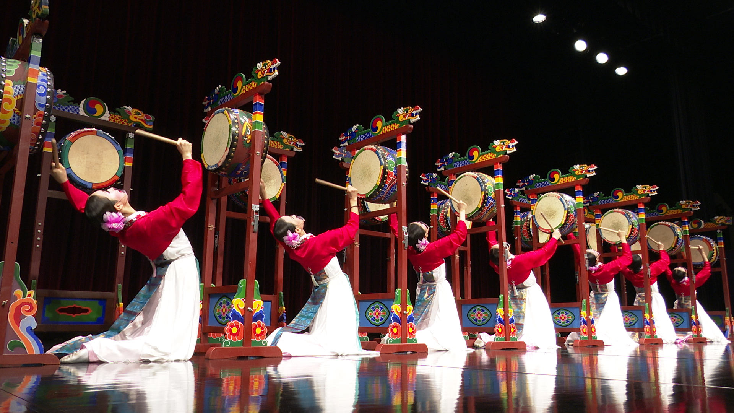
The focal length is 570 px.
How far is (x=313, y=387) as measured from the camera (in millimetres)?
1771

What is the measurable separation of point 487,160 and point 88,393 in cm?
451

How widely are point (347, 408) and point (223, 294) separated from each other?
2571 mm

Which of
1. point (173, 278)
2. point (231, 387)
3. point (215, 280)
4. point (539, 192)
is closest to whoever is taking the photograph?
point (231, 387)

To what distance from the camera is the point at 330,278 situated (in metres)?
4.07

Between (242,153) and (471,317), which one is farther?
(471,317)

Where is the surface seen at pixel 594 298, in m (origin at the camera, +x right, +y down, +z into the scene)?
(2.71, 1.09, 6.79)

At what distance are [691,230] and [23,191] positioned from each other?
368 inches

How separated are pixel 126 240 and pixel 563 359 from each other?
261 centimetres

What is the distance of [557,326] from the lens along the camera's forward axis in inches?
252

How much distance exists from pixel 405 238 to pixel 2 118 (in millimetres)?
2720

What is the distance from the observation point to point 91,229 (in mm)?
4992

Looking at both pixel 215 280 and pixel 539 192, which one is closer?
pixel 215 280

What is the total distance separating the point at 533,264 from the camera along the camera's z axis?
5594 mm

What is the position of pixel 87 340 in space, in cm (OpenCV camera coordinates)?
(-147, 71, 301)

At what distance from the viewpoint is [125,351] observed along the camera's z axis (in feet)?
9.67

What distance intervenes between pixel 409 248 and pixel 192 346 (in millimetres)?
2258

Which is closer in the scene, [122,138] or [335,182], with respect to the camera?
[122,138]

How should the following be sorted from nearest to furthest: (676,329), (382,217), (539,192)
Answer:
1. (382,217)
2. (539,192)
3. (676,329)

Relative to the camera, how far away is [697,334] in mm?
7742

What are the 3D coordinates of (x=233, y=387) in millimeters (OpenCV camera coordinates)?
(-420, 566, 1786)

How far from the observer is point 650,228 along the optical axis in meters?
8.77

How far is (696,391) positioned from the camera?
1748 mm
